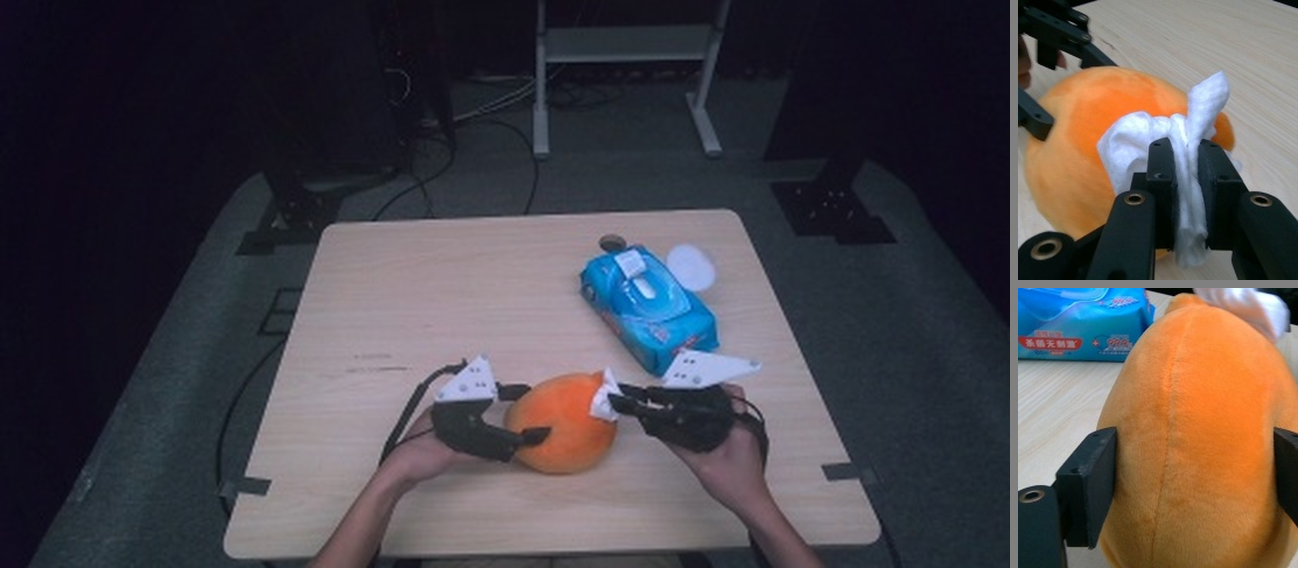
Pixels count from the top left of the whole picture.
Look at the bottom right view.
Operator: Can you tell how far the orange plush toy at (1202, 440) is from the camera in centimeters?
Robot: 7.9 cm
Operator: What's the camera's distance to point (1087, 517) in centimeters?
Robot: 6.7 cm
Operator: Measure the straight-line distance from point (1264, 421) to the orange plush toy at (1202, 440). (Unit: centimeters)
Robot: 2.5 cm
